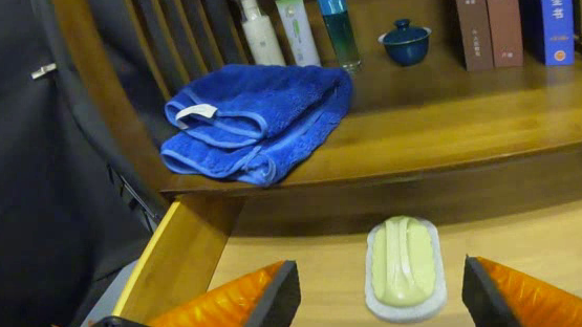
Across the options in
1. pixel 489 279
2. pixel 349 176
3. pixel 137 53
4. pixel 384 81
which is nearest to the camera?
pixel 489 279

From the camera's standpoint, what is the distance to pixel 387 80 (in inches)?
16.59

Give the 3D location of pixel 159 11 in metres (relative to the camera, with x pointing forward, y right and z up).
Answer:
(0.382, -0.184, 0.212)

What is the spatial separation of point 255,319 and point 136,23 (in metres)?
0.389

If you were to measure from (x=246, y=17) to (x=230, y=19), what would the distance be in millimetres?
82

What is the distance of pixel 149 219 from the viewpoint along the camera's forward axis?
142.4 cm

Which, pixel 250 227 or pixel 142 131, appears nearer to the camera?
pixel 142 131

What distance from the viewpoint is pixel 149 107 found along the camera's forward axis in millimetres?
1187

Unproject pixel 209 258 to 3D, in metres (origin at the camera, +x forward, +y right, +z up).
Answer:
(0.403, -0.106, -0.133)

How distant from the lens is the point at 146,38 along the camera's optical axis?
363mm

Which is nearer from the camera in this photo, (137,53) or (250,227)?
(250,227)

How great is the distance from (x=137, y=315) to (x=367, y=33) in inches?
22.01

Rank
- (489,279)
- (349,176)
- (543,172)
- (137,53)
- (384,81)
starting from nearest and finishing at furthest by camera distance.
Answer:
(489,279)
(349,176)
(543,172)
(384,81)
(137,53)

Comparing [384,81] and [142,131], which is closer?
[142,131]

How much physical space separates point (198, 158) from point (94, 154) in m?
1.153

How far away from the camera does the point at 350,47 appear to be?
0.469m

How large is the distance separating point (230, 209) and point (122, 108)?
209 millimetres

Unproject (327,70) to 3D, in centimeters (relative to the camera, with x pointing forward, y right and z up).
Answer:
(36.2, 3.7, 11.6)

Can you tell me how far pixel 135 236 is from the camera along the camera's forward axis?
137.7cm

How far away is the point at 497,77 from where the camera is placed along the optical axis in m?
0.332

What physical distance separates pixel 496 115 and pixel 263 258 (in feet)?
1.032

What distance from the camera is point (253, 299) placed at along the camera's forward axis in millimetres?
117

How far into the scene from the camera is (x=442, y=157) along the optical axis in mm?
260
